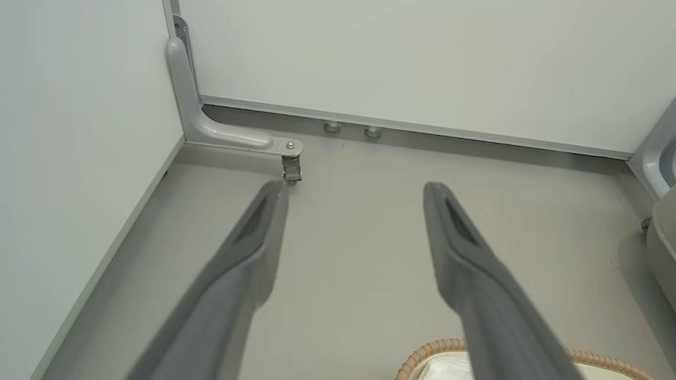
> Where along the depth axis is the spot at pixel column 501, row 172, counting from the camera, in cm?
around 81.3 cm
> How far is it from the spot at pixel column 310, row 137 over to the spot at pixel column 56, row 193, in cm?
around 51.8 cm
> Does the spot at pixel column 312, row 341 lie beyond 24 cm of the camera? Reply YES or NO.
YES
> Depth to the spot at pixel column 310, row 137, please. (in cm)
around 83.0 cm
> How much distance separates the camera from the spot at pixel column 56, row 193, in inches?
around 14.7 in
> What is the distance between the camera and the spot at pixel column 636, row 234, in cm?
around 72.2 cm
